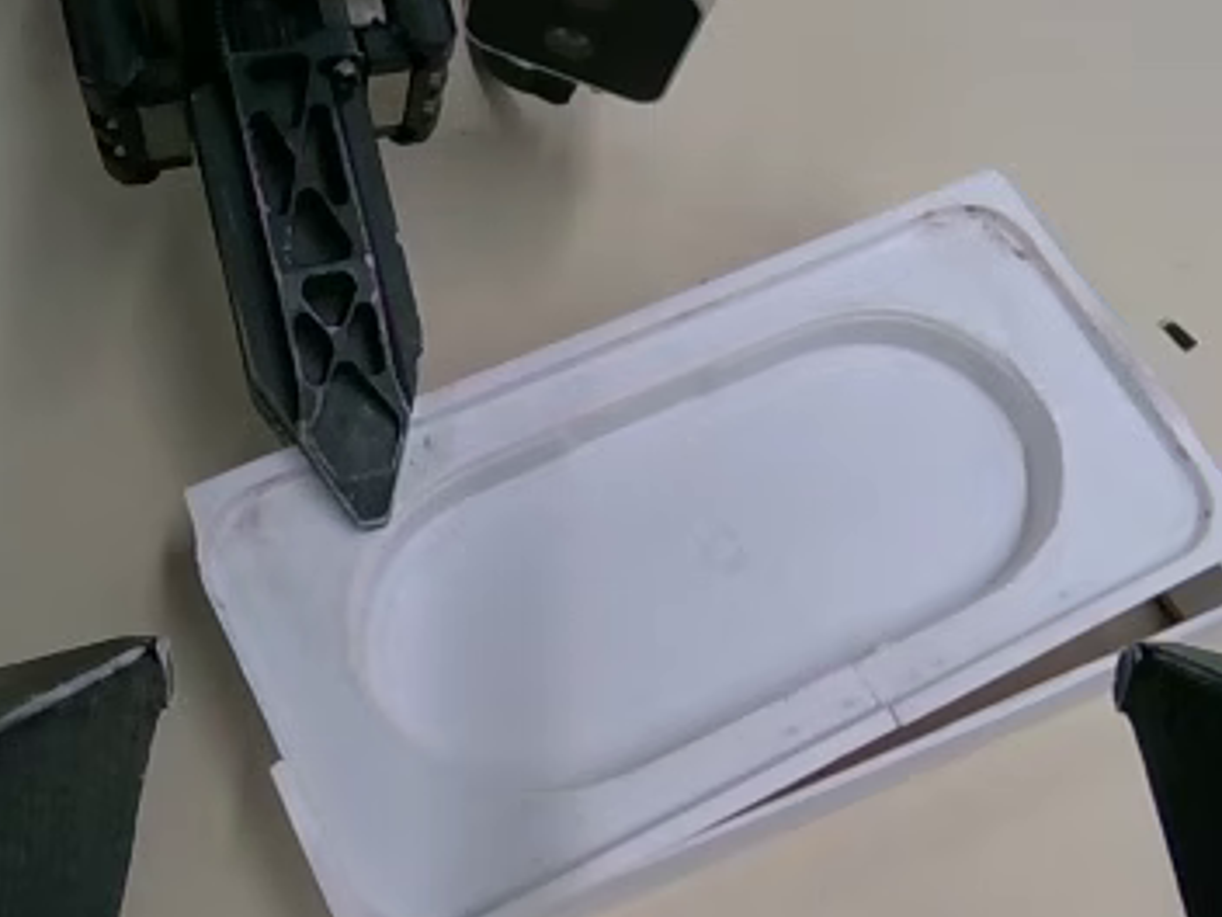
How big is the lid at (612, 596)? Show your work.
Physical span ≈ 18.2 cm
Edge pixels: (273, 730), (1152, 384)
Span in pixels = √((1152 - 273)² + (730 - 384)²) = 945 px
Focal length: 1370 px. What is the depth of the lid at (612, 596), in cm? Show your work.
Distance from the camera = focal length · physical span / span in pixels = 1370 · 18.2 / 945 = 26.4 cm
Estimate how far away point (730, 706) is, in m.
0.244
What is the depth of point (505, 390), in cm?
26.2
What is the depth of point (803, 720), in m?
0.242
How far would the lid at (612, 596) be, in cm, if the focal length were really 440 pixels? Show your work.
Distance from the camera = focal length · physical span / span in pixels = 440 · 18.2 / 945 = 8.5 cm
